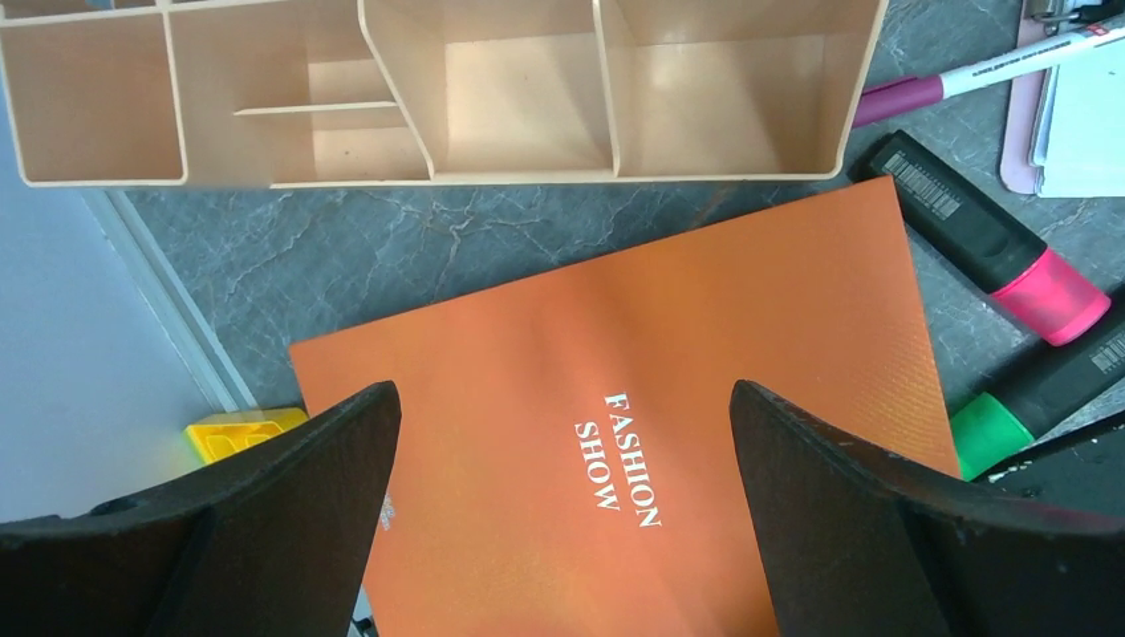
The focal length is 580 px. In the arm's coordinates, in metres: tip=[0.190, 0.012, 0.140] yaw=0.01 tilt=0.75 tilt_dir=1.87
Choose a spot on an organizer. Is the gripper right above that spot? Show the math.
Organizer: at (220, 93)
Going straight down, the gripper lands at: (621, 329)
Offset right in the image ≈ -0.159 m
Offset up in the image ≈ 0.096 m
Image right, in the arm's axes = (cos(yaw), sin(yaw)) = (cos(0.01), sin(0.01)) = (1.000, 0.010)
Image up, in the arm's axes = (-sin(yaw), cos(yaw)) = (-0.010, 1.000)
Move = offset right × image right + offset up × image up = -0.159 × (1.000, 0.010) + 0.096 × (-0.010, 1.000) = (-0.160, 0.094) m
New position = tip + move = (0.190, 0.012) + (-0.160, 0.094) = (0.030, 0.106) m
Length of the move = √((-0.160)² + 0.094²) = 0.186 m
Lined up (within 0.02 m)? 0.186 ≥ 0.02, so no
